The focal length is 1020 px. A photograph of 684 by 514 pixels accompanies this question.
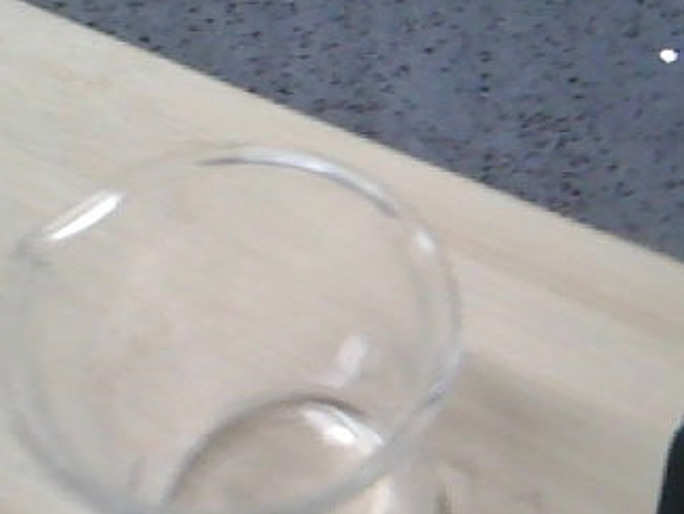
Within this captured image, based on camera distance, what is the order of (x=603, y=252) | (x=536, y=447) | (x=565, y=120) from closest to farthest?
1. (x=536, y=447)
2. (x=603, y=252)
3. (x=565, y=120)

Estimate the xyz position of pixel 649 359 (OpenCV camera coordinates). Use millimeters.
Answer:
(51, 17, 171)

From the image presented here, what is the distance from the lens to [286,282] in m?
0.18

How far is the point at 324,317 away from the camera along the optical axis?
180mm

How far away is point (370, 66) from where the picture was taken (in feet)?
0.80

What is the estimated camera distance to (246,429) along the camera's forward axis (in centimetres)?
16.8

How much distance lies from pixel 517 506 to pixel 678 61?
0.13 metres

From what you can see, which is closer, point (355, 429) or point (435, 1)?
point (355, 429)

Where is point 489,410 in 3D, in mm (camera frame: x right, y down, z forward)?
(24, 25, 168)

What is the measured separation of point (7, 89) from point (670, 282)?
14.1cm

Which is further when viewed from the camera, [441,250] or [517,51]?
[517,51]

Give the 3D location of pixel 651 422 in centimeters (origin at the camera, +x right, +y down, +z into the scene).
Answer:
(4.9, 2.6, 16.4)

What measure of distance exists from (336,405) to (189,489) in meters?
0.03

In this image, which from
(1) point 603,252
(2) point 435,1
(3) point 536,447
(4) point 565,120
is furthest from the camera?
(2) point 435,1

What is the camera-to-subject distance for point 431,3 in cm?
25.8

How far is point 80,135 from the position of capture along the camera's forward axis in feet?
0.69

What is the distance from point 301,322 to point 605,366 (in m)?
0.05

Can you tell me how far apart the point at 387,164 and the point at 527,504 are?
73 millimetres

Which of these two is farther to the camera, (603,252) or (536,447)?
(603,252)

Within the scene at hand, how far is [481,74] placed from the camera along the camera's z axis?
24.1cm

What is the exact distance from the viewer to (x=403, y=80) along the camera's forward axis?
0.24 m

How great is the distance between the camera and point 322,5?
10.22 inches

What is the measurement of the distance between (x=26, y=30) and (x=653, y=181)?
0.469ft
